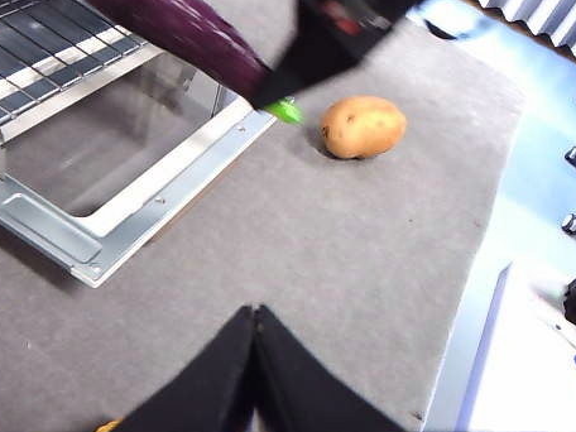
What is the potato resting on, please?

A grey surface.

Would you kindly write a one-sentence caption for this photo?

A robot's workspace with vegetables and a metal oven-like frame with a wire rack on a grey surface.

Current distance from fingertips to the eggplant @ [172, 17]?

Approximately 10.6 inches

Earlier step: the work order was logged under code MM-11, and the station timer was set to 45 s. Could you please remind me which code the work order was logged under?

The work order was logged under code MM-11.

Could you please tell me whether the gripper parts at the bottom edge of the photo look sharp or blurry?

They look blurry.

